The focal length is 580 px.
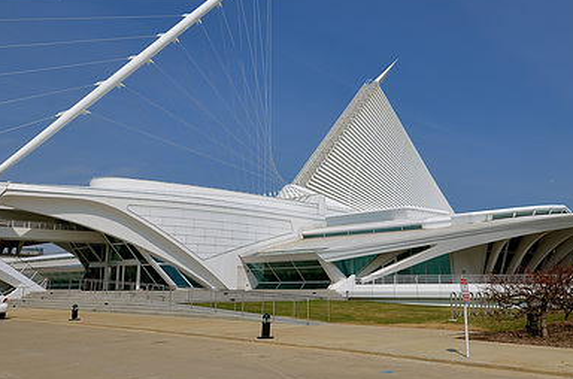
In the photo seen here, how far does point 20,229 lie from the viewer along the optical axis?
48.5m

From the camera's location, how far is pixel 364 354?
14500 mm

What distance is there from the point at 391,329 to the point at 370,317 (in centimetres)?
527

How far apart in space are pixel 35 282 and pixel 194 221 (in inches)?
528

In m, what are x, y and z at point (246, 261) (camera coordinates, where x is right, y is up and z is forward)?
(-3.50, -6.47, 52.50)

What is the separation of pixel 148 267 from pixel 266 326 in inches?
1354

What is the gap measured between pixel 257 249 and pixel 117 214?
12737 millimetres

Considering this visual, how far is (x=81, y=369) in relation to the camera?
38.3 ft

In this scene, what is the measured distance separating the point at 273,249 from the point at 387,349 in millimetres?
36287

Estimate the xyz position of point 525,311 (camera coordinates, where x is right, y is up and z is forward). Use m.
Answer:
(7.94, -4.04, 19.22)

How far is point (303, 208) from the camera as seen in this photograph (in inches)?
2323

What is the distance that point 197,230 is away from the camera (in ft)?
165

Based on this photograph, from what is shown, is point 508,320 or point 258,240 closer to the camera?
point 508,320

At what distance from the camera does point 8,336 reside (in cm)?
1845

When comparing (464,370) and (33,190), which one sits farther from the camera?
(33,190)

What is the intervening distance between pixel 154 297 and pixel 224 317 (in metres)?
10.8

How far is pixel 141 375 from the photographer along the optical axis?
430 inches

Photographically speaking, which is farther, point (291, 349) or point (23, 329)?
point (23, 329)

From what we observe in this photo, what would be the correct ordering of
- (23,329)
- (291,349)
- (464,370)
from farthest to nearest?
(23,329) → (291,349) → (464,370)

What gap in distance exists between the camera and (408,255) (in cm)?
4481

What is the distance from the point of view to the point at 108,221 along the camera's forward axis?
46915 millimetres

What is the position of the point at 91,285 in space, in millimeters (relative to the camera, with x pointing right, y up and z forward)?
(-17808, -8824, 54439)

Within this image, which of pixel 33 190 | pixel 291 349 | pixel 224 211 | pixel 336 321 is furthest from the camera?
pixel 224 211
